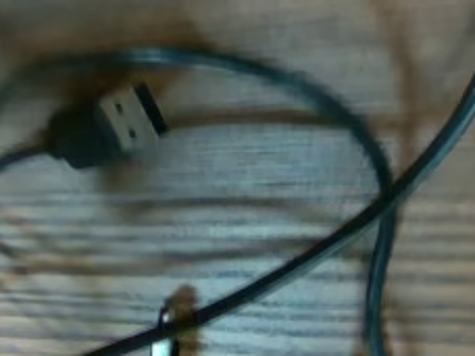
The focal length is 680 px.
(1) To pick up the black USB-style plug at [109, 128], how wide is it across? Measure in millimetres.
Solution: About 15 mm across.
